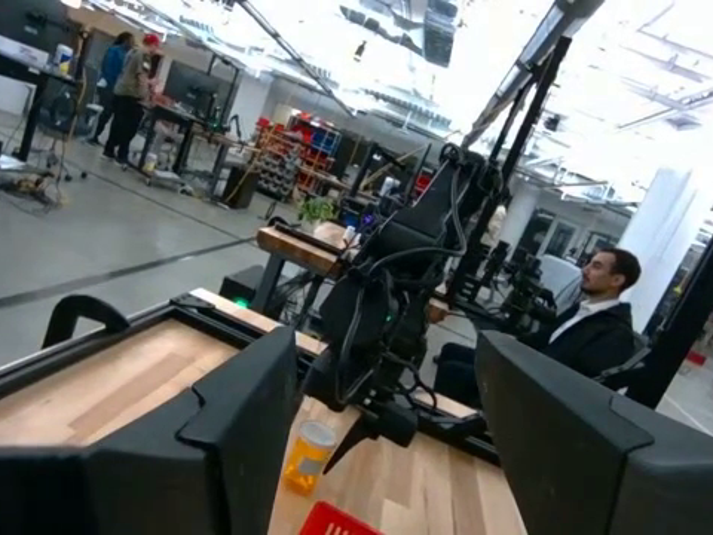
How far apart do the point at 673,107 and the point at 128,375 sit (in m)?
5.088

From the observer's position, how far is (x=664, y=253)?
4.027m

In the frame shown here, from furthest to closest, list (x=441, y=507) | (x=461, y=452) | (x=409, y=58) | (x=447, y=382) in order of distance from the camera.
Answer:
1. (x=409, y=58)
2. (x=447, y=382)
3. (x=461, y=452)
4. (x=441, y=507)

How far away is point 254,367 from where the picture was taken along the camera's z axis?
0.082 metres

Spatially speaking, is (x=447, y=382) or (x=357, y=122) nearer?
(x=447, y=382)

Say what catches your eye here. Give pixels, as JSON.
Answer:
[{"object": "seated person", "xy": [597, 311]}]

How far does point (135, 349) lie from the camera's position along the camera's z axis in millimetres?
665

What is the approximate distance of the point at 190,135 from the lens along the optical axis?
5298 millimetres

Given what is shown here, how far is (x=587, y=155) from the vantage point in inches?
185.88

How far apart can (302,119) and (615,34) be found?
9.828 ft

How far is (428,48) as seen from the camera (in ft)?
15.125

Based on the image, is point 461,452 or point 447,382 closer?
point 461,452

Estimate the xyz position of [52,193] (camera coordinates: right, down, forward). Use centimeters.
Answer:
(-271.6, -65.7, 423.0)

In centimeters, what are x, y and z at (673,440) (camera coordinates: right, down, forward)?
(4.1, 2.2, 6.1)

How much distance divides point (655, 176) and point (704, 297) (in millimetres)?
4272

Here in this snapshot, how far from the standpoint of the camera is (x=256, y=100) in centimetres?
543.6

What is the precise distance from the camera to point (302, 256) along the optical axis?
1.819 metres

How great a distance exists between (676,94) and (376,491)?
4967 millimetres
